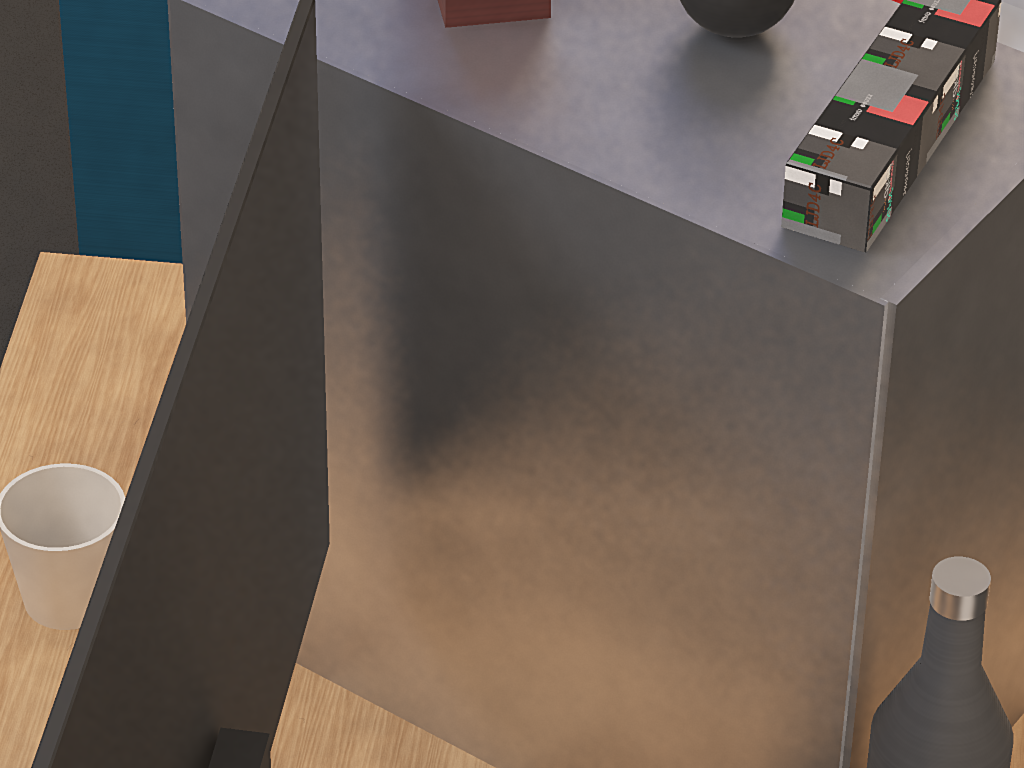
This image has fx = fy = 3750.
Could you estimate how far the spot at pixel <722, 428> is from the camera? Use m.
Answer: ~1.95 m
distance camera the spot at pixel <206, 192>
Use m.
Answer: ~2.10 m
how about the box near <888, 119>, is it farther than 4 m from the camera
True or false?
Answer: False
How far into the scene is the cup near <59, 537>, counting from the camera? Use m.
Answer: ~2.34 m
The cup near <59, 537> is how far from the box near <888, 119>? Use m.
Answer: ~0.70 m
